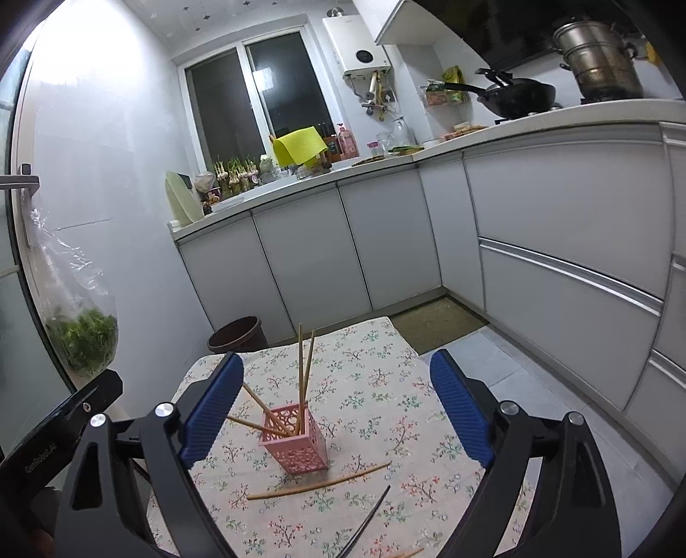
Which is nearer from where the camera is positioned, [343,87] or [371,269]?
[371,269]

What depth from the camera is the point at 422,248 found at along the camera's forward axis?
1.229m

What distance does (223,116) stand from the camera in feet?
4.779

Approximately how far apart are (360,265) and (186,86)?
72.84 inches

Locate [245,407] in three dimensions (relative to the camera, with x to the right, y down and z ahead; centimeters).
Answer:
(-20.8, 27.4, 51.4)

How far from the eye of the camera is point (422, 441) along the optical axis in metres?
0.333

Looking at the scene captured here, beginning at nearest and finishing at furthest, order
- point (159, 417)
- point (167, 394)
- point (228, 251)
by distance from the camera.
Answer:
1. point (159, 417)
2. point (167, 394)
3. point (228, 251)

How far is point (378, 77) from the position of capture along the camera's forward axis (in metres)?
1.309

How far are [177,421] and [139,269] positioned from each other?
923mm

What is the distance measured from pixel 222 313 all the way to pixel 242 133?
1223 mm

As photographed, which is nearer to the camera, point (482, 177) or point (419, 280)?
point (482, 177)

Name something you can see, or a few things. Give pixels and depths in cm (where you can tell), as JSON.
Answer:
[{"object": "holder", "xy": [296, 442], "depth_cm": 30.6}, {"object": "dark chopstick", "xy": [368, 520]}, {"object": "loose wooden chopstick", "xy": [320, 484], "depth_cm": 30.5}]

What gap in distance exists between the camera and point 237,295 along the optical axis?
3.812 ft

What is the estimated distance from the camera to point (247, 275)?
3.746 feet

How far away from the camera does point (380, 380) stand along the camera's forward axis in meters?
0.499

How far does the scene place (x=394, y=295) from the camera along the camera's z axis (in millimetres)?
1283

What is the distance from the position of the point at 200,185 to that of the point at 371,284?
1214 millimetres

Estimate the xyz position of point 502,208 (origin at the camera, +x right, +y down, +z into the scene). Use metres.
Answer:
(0.497, -0.229, 0.671)
